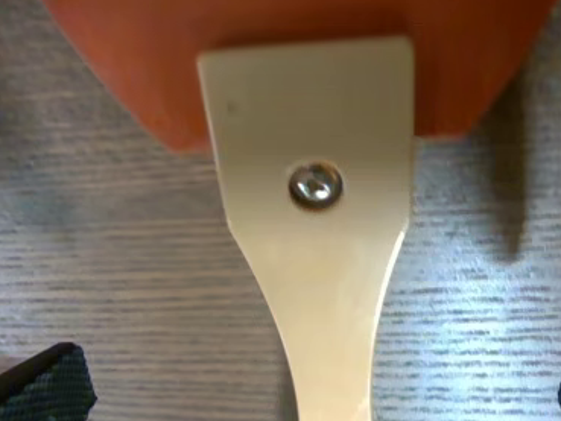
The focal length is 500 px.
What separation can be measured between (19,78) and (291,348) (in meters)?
0.077

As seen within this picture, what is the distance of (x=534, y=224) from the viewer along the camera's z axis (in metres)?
0.103

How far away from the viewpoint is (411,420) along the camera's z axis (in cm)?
13.4

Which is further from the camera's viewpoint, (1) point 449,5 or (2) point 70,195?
(2) point 70,195

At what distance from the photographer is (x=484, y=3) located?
0.229ft

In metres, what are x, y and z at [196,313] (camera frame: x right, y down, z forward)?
(-0.020, 0.025, 0.124)

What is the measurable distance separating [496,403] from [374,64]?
101mm

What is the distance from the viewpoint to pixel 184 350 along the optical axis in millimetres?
130

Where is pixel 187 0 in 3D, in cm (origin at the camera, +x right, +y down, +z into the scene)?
(-1.4, -3.2, 7.5)

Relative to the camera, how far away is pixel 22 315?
0.428 feet

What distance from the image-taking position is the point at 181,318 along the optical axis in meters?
0.125

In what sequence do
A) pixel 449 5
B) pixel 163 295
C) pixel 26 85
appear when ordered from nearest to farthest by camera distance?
1. pixel 449 5
2. pixel 26 85
3. pixel 163 295

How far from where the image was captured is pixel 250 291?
0.390 ft

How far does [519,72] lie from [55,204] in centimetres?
10.1

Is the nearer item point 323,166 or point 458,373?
point 323,166

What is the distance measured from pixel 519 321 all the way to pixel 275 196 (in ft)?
0.232

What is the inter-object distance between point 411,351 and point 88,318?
8.1 cm

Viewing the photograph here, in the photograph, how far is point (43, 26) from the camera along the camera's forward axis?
95 millimetres

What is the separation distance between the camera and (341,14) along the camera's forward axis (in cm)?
7.3

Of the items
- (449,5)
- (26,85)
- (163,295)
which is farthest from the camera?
(163,295)

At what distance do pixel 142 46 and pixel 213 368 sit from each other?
0.086 metres

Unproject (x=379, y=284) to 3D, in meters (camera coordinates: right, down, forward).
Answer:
(0.019, 0.014, 0.093)
